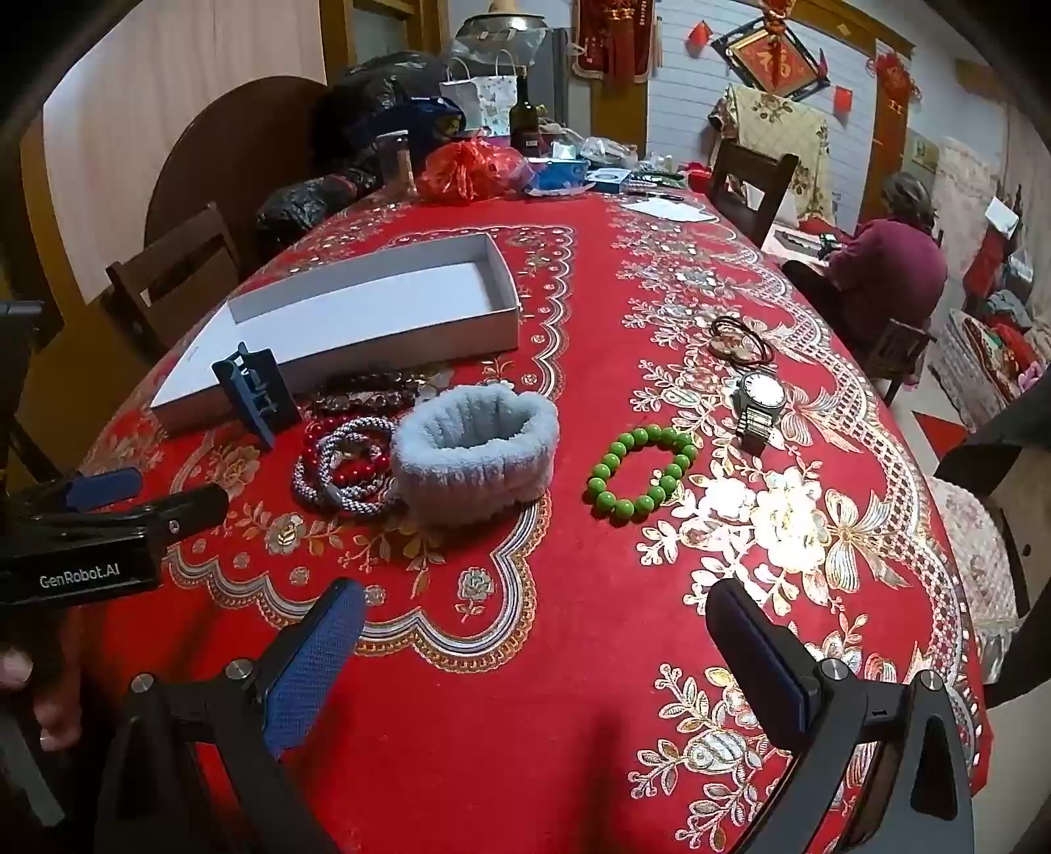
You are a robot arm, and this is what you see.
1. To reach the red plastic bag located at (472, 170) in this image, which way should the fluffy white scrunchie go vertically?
up
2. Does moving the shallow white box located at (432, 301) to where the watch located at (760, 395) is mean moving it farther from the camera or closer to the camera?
closer
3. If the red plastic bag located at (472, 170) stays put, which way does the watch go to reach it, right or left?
left
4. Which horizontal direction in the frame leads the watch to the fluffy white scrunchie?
left
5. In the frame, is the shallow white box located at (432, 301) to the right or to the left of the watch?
left
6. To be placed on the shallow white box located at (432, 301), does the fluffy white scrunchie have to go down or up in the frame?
up
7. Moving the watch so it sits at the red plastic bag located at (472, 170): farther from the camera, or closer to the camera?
farther
